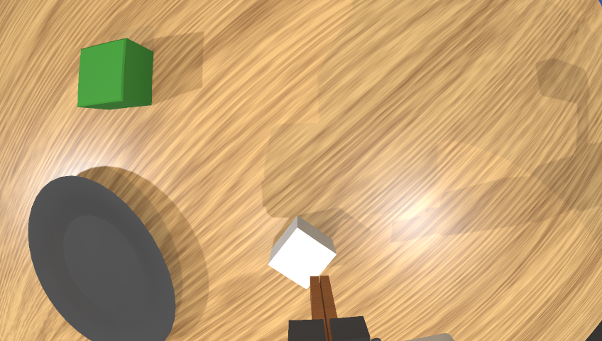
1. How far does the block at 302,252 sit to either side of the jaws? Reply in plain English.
Roughly 1.0 centimetres left for the block at 302,252.
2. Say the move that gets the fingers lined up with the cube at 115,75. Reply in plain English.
Correction is 13.7 centimetres left and 13.3 centimetres up.
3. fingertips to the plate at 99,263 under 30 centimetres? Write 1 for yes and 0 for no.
1
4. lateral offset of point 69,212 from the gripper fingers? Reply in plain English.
Estimate: 23.1 centimetres left.
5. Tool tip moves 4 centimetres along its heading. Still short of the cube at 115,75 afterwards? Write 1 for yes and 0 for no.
0
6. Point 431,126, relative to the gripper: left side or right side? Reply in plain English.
From what I can see, right.
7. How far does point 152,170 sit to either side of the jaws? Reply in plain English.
Just about 13.1 centimetres left.
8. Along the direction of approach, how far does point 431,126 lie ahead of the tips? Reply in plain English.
Point 431,126 is 6.1 centimetres ahead.
